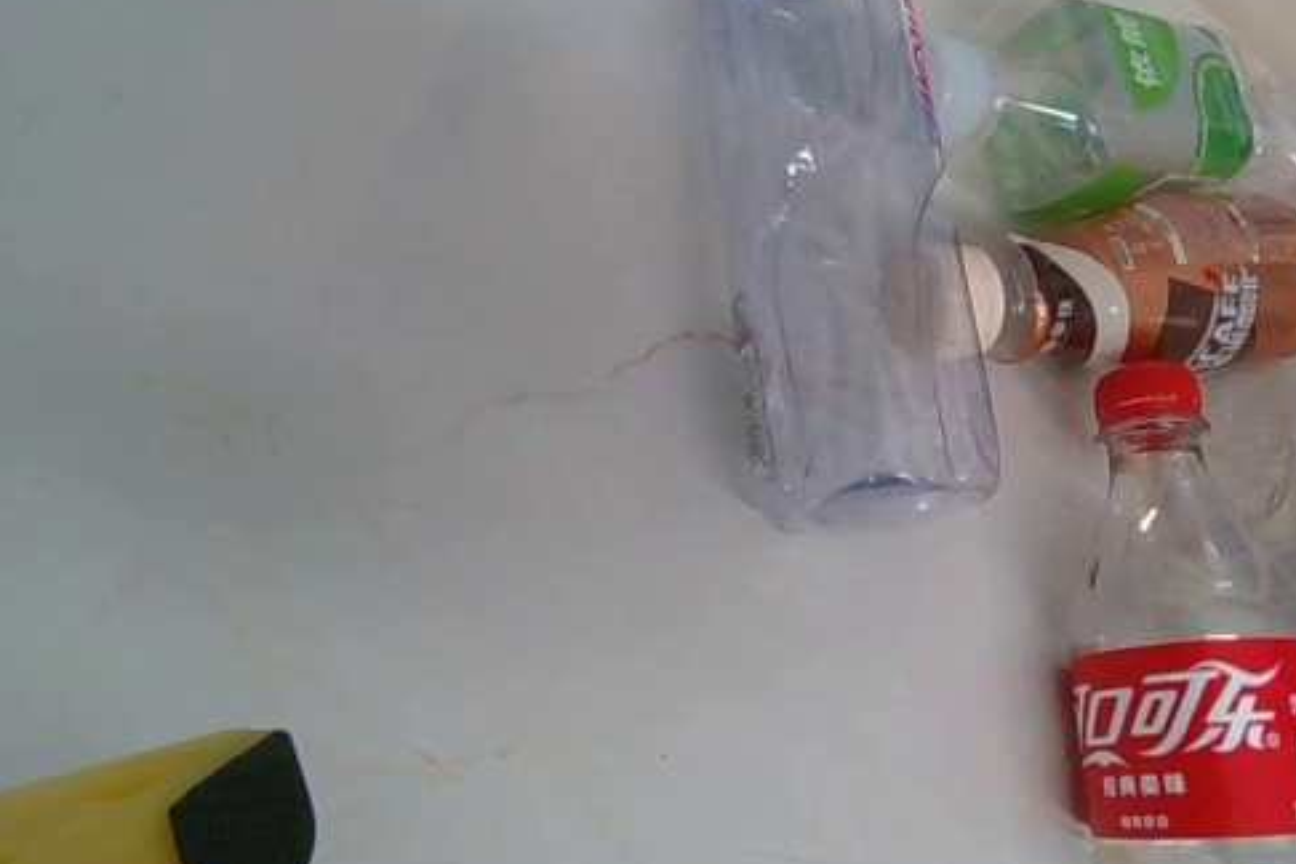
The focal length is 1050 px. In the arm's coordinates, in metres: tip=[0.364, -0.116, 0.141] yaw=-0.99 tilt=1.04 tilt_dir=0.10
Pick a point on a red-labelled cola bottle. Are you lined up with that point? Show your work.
Red-labelled cola bottle: pixel (1201, 740)
Spot straight below the gripper: (391, 824)
Offset right in the picture ≈ 0.172 m
Offset up in the picture ≈ 0.019 m
Picture right, in the arm's axes = (cos(yaw), sin(yaw)) = (cos(-0.99), sin(-0.99)) = (0.549, -0.836)
Picture up, in the arm's axes = (-sin(yaw), cos(yaw)) = (0.836, 0.549)
Move = offset right × picture right + offset up × picture up = 0.172 × (0.549, -0.836) + 0.019 × (0.836, 0.549) = (0.110, -0.133) m
Goal = tip + move = (0.364, -0.116) + (0.110, -0.133) = (0.474, -0.249) m
Length of the move = √(0.110² + (-0.133)²) = 0.173 m
Lined up (within 0.02 m)? 0.173 ≥ 0.02, so no
